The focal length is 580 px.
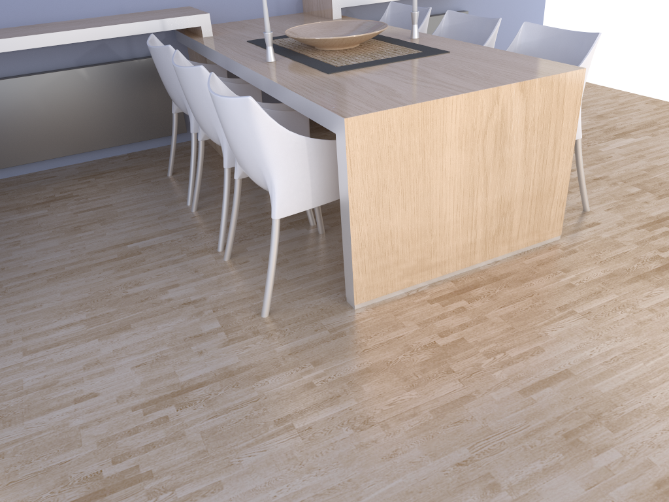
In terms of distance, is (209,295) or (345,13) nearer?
(209,295)

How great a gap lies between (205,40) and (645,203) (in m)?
2.42

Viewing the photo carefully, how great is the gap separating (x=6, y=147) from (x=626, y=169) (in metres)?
3.51

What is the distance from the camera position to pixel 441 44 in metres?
2.69

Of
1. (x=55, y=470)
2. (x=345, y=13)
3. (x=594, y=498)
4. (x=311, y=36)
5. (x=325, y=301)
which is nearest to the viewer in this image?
(x=594, y=498)

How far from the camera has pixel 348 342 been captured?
1.97m

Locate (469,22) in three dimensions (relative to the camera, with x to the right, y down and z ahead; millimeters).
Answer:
(712, -1206, 3060)

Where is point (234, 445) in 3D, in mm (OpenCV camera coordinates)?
(-278, 540, 1608)

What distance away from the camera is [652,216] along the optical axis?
8.58 feet

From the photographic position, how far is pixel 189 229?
2.79 m

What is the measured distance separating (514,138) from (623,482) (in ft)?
3.95

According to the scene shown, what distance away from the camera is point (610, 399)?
5.48 feet

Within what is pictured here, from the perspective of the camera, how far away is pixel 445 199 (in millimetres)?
2101

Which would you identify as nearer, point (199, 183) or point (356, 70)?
point (356, 70)

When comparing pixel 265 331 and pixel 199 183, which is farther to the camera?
pixel 199 183

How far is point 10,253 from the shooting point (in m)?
2.69

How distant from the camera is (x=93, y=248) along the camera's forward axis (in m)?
2.68

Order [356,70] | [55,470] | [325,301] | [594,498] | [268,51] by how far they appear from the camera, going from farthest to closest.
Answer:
[268,51], [356,70], [325,301], [55,470], [594,498]

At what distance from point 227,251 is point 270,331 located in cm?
57

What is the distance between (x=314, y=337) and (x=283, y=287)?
355 millimetres

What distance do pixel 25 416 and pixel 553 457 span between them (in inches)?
60.2

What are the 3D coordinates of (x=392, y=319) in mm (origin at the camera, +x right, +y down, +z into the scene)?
(206, 245, 2063)

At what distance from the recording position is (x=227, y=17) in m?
3.74
